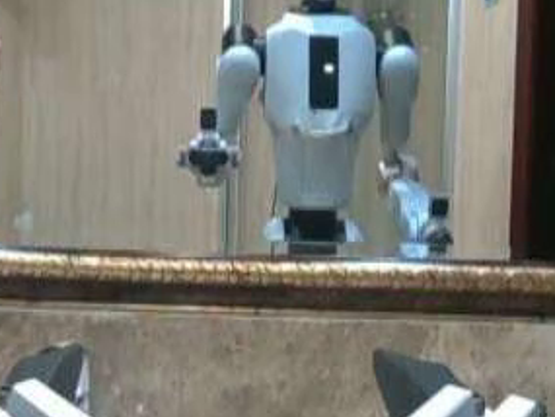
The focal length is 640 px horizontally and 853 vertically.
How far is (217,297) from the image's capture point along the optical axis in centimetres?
46.1

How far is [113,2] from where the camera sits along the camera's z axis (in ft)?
7.039

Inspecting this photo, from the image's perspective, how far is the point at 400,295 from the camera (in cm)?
47.7

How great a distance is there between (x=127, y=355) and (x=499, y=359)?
0.270 meters

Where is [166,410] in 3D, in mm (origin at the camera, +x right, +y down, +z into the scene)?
(-81, 110, 457)

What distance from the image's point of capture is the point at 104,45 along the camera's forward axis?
215.6cm

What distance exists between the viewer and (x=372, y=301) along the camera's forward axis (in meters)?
0.477

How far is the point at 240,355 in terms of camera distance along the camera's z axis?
46.3cm

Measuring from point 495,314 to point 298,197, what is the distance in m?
0.429

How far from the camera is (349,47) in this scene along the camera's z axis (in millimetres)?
888

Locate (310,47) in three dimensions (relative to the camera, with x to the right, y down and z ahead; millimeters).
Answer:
(45, -168, 879)

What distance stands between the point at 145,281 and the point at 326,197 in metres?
0.472

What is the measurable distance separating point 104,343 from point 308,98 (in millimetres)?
492

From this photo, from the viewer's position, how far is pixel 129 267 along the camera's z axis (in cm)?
45.3

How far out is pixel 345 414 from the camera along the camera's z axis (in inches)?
18.59

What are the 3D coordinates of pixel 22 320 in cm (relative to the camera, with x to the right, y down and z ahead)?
(-18.6, 6.2, 44.5)
